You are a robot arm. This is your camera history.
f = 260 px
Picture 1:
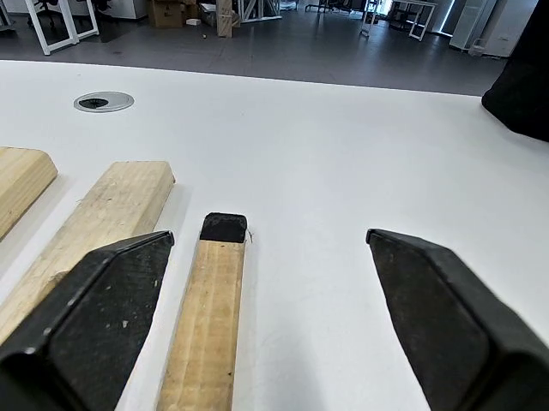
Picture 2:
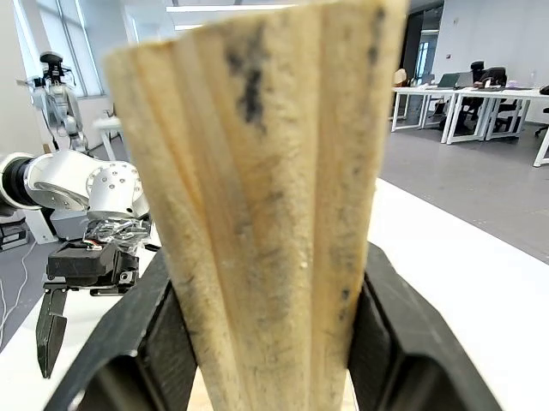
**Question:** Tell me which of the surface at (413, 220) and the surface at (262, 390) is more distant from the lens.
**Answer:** The surface at (413, 220).

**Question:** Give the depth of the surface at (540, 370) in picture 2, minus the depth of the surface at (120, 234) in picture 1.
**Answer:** 9.6 cm.

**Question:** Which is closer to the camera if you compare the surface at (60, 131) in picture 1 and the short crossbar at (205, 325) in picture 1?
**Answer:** The short crossbar at (205, 325) in picture 1.

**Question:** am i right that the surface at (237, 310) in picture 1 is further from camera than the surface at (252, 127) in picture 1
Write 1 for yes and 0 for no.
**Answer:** 0

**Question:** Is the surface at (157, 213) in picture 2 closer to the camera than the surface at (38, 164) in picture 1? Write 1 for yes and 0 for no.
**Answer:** 1

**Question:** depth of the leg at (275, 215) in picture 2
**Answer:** 5.4 cm.

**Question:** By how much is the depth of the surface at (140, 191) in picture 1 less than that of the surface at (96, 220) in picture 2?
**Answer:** 13.4 cm.

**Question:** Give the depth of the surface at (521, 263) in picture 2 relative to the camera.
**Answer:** 35.0 cm.

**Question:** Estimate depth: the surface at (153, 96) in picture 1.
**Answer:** 30.0 cm.

